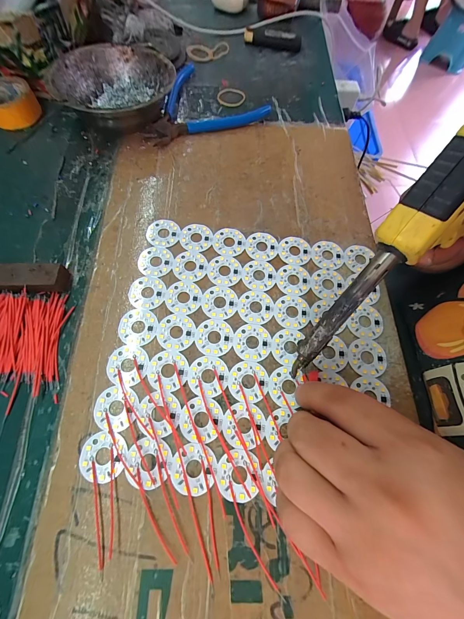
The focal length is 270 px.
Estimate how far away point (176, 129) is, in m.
0.311
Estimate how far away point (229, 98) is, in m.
0.330
